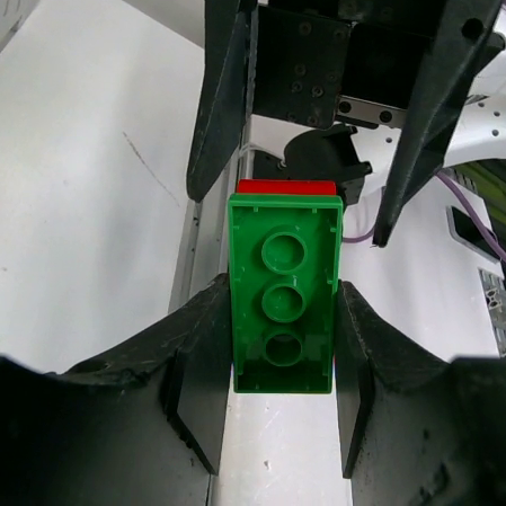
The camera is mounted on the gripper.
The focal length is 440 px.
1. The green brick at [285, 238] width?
1.2 in.
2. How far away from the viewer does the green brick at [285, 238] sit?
5.0 in.
